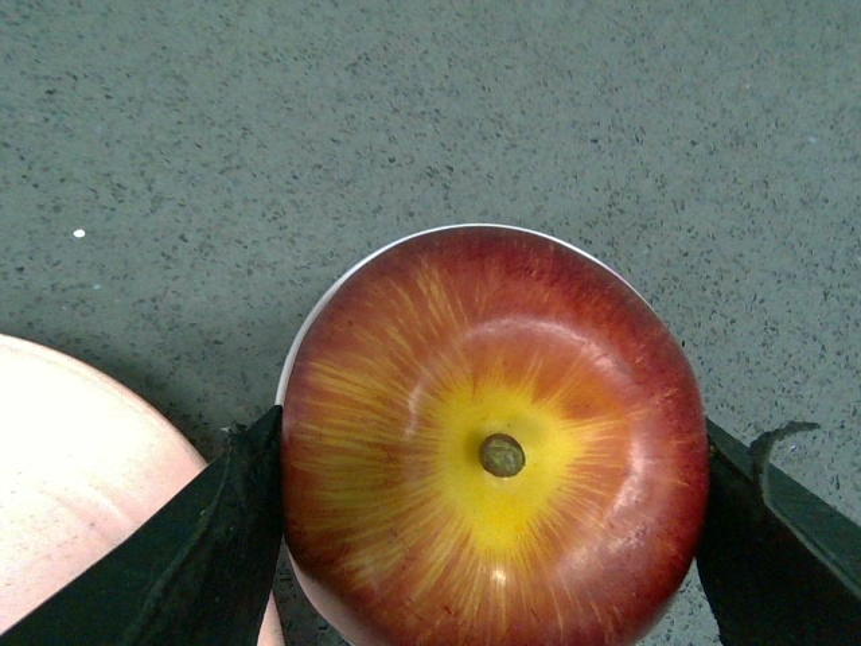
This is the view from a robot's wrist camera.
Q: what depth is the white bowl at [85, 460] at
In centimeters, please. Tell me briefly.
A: In camera coordinates, the white bowl at [85, 460] has a depth of 15.4 centimetres.
